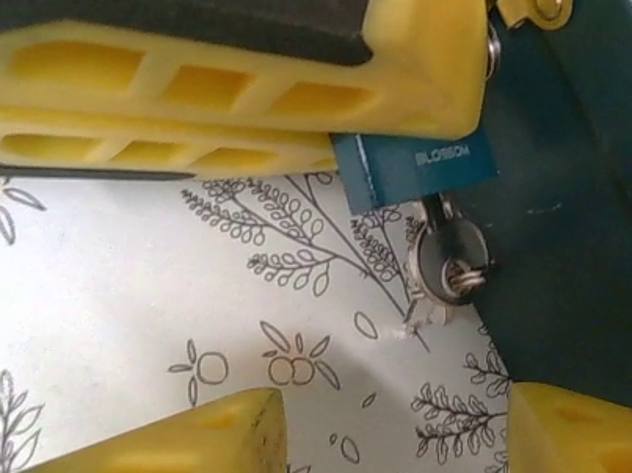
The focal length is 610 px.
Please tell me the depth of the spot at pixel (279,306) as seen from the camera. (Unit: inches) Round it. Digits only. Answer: 5
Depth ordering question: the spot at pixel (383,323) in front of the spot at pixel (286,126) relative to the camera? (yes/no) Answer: no
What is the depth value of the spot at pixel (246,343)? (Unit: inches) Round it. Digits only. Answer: 5
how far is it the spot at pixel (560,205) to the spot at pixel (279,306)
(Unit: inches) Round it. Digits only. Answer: 2
